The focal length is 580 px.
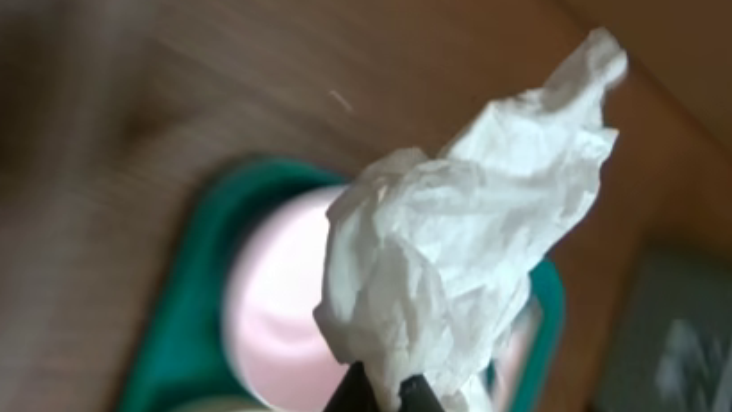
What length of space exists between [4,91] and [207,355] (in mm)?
162

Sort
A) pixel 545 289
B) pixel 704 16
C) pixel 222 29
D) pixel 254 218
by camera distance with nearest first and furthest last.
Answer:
pixel 222 29
pixel 254 218
pixel 704 16
pixel 545 289

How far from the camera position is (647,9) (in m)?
0.393

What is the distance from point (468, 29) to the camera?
14.91 inches

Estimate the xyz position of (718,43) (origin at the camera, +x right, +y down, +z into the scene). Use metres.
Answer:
(0.251, -0.115, 0.397)

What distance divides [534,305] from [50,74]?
35.7 cm

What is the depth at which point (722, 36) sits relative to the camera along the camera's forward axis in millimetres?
387

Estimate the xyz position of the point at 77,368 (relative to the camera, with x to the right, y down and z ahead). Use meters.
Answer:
(-0.139, 0.078, 0.287)

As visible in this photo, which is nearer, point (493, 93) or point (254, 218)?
point (254, 218)

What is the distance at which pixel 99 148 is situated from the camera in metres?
0.273

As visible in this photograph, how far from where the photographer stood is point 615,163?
1.612ft

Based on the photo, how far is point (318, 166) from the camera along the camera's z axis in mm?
335

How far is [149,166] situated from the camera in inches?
11.30

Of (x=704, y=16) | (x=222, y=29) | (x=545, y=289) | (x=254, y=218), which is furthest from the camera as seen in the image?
(x=545, y=289)

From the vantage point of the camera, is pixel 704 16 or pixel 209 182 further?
pixel 704 16

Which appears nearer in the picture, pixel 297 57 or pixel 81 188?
pixel 81 188

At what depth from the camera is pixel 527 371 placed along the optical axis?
0.456 metres

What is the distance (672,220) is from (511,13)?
296 mm

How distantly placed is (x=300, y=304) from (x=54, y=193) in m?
0.139

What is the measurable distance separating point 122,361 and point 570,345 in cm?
36.7

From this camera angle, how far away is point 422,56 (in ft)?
1.190

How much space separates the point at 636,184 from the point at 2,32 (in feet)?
1.589

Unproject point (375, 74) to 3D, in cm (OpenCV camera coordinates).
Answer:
(0.6, -8.0, 34.7)
